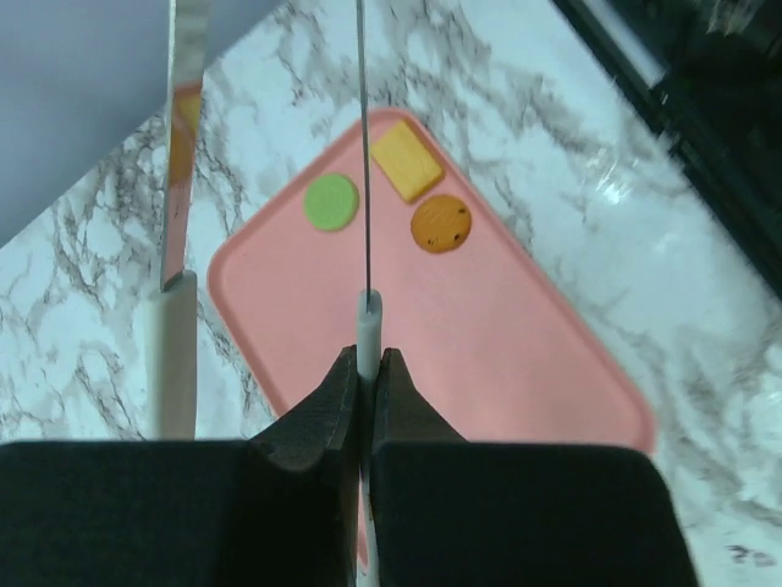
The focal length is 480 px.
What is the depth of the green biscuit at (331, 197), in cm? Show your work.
True span ≈ 4.4 cm
Endpoints: (331, 174), (331, 230)
Span in pixels = 230 - 174 = 56 px
Depth = focal length · true span / span in pixels = 480 · 4.4 / 56 = 37.7 cm
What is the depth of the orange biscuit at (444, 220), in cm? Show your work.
True span ≈ 4.3 cm
Endpoints: (419, 246), (462, 203)
Span in pixels = √((462 - 419)² + (246 - 203)²) = 61 px
Depth = focal length · true span / span in pixels = 480 · 4.3 / 61 = 33.8 cm
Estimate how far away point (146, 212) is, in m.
0.447
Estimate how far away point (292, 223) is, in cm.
38.8
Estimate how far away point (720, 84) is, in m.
0.285
